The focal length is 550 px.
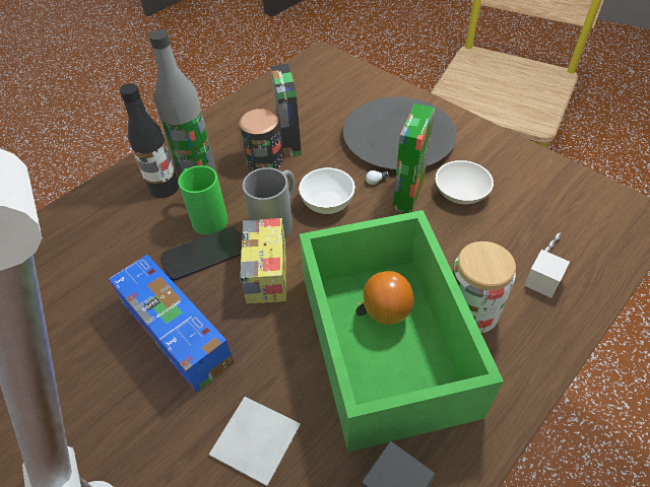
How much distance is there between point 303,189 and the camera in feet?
3.395

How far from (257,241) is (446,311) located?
32.0 cm

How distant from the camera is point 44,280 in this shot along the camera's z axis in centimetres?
95.4

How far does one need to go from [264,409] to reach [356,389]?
137mm

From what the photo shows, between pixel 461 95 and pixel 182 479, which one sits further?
pixel 461 95

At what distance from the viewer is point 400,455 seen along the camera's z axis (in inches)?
26.19

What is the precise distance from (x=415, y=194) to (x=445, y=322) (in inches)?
10.97

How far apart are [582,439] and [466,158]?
0.996 metres

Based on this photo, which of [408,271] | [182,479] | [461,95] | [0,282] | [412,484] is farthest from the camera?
[461,95]

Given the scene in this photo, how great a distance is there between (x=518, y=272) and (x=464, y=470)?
0.355m

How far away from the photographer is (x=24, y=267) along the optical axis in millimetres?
359

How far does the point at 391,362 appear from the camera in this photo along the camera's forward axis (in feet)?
2.731

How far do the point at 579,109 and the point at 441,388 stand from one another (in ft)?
7.531

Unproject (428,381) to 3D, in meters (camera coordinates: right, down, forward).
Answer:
(0.152, 0.205, 0.811)

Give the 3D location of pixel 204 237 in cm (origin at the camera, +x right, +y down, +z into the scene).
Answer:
(-21.8, -1.0, 99.4)

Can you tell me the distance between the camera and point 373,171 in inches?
41.86

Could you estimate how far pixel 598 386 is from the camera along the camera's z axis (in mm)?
1697

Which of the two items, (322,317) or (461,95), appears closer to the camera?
(322,317)

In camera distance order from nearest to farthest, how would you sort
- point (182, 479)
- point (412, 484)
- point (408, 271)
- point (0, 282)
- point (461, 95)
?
point (0, 282)
point (412, 484)
point (182, 479)
point (408, 271)
point (461, 95)

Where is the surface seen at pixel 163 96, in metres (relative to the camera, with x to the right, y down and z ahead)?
(-0.279, -0.253, 0.945)

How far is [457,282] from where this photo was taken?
79.6 centimetres

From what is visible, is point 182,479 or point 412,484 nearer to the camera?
point 412,484

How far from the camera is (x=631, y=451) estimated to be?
156.9 cm
